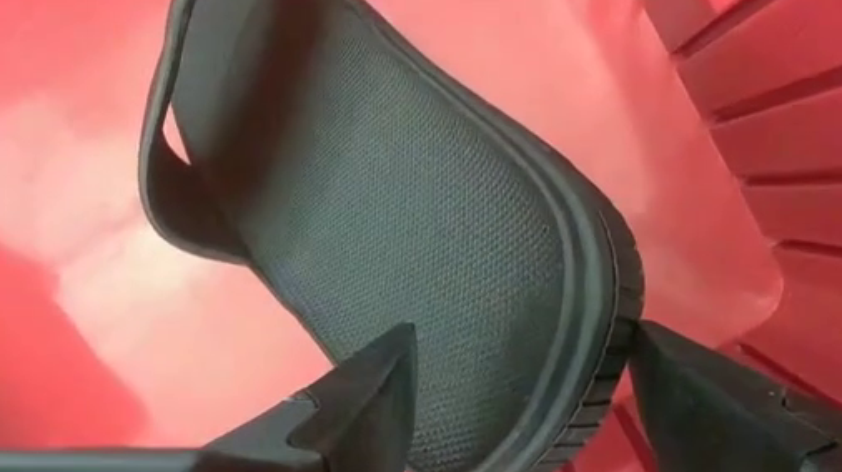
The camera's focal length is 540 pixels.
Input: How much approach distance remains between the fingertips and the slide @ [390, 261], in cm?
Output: 5.6 centimetres
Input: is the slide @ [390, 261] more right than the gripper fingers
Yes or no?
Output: no
